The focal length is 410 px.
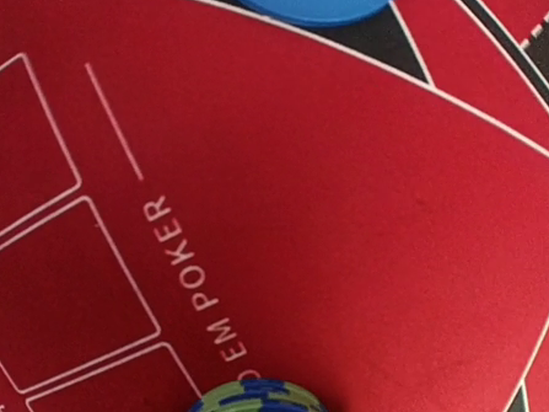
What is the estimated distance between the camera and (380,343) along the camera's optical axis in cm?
9.3

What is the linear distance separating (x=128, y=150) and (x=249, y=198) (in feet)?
0.091

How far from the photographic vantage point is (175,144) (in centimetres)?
8.4

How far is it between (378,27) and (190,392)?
0.094 metres

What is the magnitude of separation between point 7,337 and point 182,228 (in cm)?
5.4

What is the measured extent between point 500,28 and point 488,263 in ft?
0.194

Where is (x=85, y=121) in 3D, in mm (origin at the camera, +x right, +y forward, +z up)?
(-40, 81, 19)

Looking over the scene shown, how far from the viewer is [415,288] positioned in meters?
0.093

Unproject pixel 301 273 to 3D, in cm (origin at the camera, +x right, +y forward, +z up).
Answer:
(0.6, 8.9, -1.5)

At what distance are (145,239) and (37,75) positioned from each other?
0.045 m

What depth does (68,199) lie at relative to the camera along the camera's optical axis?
0.271 ft

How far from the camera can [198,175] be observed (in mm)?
85

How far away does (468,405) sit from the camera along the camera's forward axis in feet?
0.323

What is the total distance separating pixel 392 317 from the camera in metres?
0.093

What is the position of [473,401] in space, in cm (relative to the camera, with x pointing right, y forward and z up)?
(5.7, 9.8, -5.3)

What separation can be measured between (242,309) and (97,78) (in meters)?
0.060

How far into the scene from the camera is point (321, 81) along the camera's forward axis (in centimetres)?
8.6

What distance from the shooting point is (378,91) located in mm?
87
